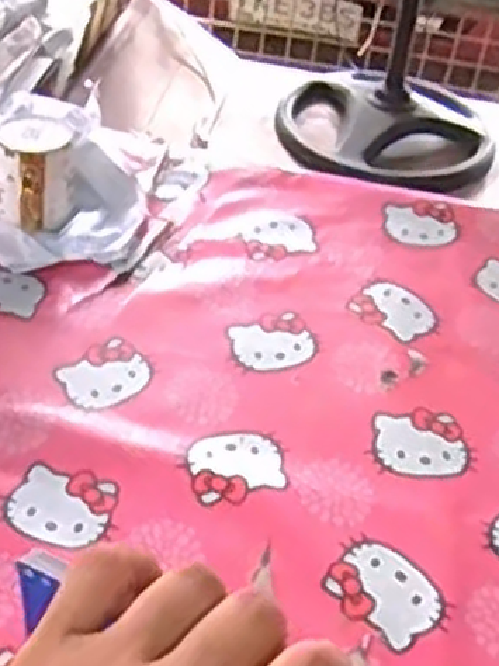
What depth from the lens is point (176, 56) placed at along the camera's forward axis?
1.912 m

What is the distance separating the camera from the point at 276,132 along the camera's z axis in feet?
6.005

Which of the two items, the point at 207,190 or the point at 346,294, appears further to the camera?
the point at 207,190

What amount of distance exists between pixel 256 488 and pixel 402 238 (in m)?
0.381

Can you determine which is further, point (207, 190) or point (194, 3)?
point (194, 3)

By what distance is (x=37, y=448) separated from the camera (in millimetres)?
808

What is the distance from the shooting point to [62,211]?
1.012 meters

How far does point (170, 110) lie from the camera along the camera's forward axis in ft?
5.816

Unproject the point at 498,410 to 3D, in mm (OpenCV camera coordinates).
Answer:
(216, 67, 894)

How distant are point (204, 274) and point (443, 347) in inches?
9.45

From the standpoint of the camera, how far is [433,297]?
99.9 centimetres

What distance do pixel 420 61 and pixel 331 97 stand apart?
0.235 metres

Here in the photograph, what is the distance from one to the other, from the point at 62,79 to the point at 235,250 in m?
0.626

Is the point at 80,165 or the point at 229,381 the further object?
the point at 80,165

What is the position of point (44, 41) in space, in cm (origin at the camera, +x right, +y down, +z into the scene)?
(-30.9, -43.9, 149.3)

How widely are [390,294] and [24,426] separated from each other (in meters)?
0.383

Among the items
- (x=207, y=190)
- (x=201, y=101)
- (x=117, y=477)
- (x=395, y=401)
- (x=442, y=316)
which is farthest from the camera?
(x=201, y=101)

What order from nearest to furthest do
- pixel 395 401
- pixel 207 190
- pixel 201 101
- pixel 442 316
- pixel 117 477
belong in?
pixel 117 477 < pixel 395 401 < pixel 442 316 < pixel 207 190 < pixel 201 101

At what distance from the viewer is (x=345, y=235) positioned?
1063 mm

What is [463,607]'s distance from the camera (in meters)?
0.743

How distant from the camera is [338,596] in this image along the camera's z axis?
74.1 centimetres

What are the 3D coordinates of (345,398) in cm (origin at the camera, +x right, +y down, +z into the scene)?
(8.2, 5.6, 88.7)

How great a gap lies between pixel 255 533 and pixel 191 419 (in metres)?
0.127
